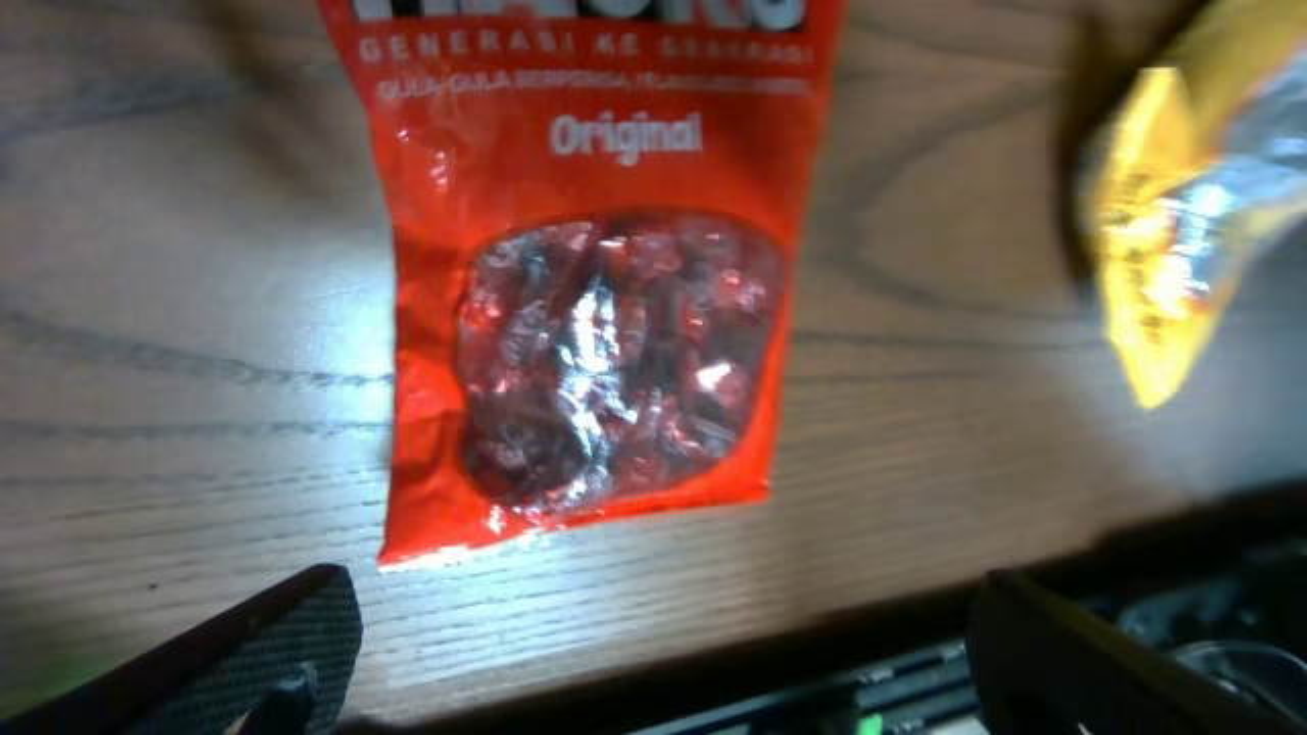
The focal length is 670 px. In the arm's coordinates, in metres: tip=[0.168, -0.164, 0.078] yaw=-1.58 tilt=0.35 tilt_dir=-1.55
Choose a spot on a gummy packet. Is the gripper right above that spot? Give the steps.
Gummy packet: at (597, 125)
Spot straight below the gripper: (559, 403)
Offset right in the picture ≈ 0.007 m
Offset up in the picture ≈ 0.059 m
Picture right, in the arm's axes = (cos(yaw), sin(yaw)) = (cos(-1.58), sin(-1.58)) = (-0.009, -1.000)
Picture up, in the arm's axes = (-sin(yaw), cos(yaw)) = (1.000, -0.009)
Move = offset right × picture right + offset up × picture up = 0.007 × (-0.009, -1.000) + 0.059 × (1.000, -0.009) = (0.059, -0.008) m
New position = tip + move = (0.168, -0.164) + (0.059, -0.008) = (0.227, -0.172) m
Length of the move = √(0.059² + (-0.008)²) = 0.060 m
Lined up (within 0.02 m)? 0.060 ≥ 0.02, so no
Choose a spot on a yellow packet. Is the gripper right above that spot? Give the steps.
Yellow packet: at (1195, 192)
Spot straight below the gripper: (559, 403)
Offset right in the picture ≈ 0.176 m
Offset up in the picture ≈ 0.040 m
Picture right, in the arm's axes = (cos(yaw), sin(yaw)) = (cos(-1.58), sin(-1.58)) = (-0.009, -1.000)
Picture up, in the arm's axes = (-sin(yaw), cos(yaw)) = (1.000, -0.009)
Move = offset right × picture right + offset up × picture up = 0.176 × (-0.009, -1.000) + 0.040 × (1.000, -0.009) = (0.038, -0.176) m
New position = tip + move = (0.168, -0.164) + (0.038, -0.176) = (0.206, -0.340) m
Length of the move = √(0.038² + (-0.176)²) = 0.180 m
Lined up (within 0.02 m)? 0.180 ≥ 0.02, so no
